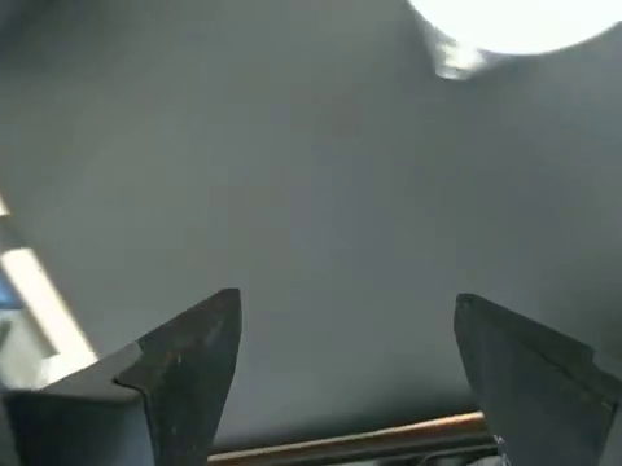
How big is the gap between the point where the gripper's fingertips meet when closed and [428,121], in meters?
0.108

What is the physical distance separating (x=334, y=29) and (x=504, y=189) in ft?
0.333

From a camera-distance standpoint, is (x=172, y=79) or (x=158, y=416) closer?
(x=158, y=416)

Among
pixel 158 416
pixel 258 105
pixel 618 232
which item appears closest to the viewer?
pixel 158 416

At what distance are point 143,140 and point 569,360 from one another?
0.227m

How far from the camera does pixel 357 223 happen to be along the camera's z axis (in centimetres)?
20.7

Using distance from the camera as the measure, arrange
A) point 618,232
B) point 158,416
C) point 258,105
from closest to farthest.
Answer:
1. point 158,416
2. point 618,232
3. point 258,105

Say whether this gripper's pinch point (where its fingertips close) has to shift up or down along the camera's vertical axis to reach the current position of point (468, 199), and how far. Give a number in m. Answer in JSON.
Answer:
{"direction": "up", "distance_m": 0.034}

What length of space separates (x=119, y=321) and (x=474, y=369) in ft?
0.826

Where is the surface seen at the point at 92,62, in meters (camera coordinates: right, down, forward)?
(-0.120, -0.093, 0.230)

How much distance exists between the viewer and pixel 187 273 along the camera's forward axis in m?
0.252

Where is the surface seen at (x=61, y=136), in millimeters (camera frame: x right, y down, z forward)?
(-150, -58, 253)

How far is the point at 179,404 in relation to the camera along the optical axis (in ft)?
0.234

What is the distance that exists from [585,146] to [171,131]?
0.638 ft

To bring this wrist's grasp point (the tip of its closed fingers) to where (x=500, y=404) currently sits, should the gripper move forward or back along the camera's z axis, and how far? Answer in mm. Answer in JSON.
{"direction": "back", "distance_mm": 22}

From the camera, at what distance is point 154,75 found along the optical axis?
220 mm

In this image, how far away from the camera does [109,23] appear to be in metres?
0.220

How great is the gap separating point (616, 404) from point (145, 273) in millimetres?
252

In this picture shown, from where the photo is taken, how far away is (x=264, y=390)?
25.9cm

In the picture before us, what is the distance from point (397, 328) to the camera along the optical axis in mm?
216

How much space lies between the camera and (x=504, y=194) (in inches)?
7.13

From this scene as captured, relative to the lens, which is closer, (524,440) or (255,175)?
(524,440)

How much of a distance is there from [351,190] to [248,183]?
5.5cm

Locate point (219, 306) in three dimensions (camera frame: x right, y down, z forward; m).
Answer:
(-0.020, 0.016, 0.094)

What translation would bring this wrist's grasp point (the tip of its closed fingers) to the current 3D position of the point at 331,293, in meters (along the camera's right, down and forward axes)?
(0.000, 0.013, 0.114)

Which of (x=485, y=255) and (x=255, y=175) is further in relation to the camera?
(x=255, y=175)

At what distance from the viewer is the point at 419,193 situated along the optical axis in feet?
0.634
